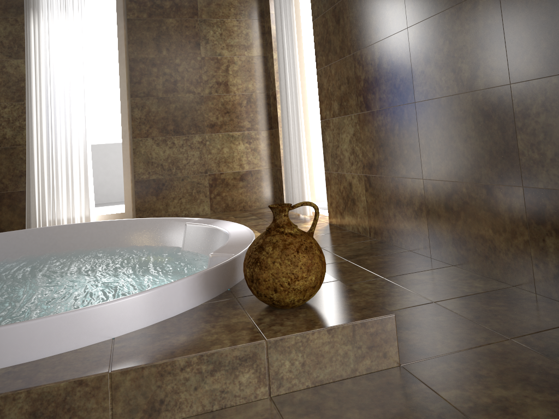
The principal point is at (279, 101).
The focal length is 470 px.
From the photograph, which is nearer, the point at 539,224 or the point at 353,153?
the point at 539,224

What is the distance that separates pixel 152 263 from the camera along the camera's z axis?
6.88 ft

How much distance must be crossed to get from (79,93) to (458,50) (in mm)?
3198

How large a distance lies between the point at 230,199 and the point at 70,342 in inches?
126

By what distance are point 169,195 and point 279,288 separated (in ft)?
10.1

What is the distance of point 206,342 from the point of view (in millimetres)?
1082

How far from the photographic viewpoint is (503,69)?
1.68 metres

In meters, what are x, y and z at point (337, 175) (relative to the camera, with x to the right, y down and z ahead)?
(0.38, 0.49, 3.09)

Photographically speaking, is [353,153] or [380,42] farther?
[353,153]

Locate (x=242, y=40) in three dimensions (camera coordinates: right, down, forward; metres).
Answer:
(-0.35, -0.57, 4.48)

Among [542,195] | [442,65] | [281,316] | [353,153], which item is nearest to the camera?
[281,316]

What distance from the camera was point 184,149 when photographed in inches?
166

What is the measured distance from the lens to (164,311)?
1.25m

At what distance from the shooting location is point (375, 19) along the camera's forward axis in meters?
2.53

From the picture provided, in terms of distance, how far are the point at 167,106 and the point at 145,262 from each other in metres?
2.20

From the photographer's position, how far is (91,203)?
12.9ft

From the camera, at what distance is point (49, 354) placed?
1.07 meters

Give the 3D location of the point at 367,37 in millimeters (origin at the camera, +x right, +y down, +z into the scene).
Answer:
(490, -354, 2620)

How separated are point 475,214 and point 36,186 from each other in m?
3.35

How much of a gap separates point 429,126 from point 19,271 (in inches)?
76.8

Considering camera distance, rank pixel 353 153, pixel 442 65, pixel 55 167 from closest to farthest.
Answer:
pixel 442 65, pixel 353 153, pixel 55 167

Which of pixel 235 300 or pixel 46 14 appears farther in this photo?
pixel 46 14

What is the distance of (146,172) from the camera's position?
13.4 ft
